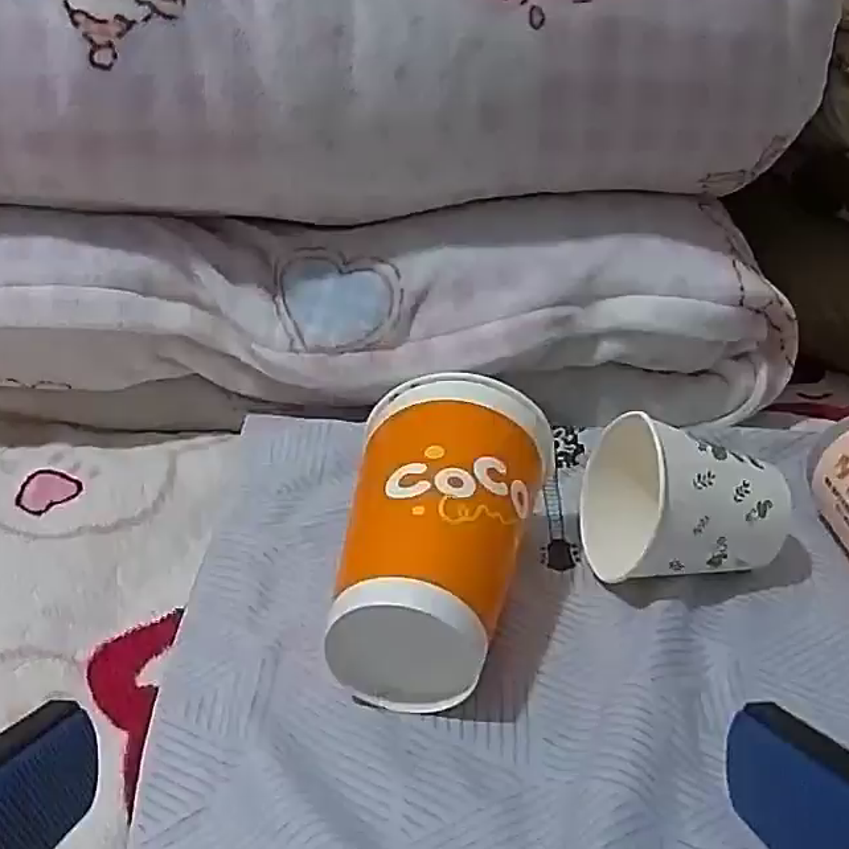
1. A box must be placed so both the white leaf-print paper cup @ column 688, row 501 and the orange COCO cup @ column 437, row 538 are to its left in the image. Which one should it sit just beside, the orange COCO cup @ column 437, row 538 or the white leaf-print paper cup @ column 688, row 501?
the white leaf-print paper cup
2. If the image is given a quarter turn counterclockwise, would the white leaf-print paper cup @ column 688, row 501 end up above or below the orange COCO cup @ column 437, row 538?
above
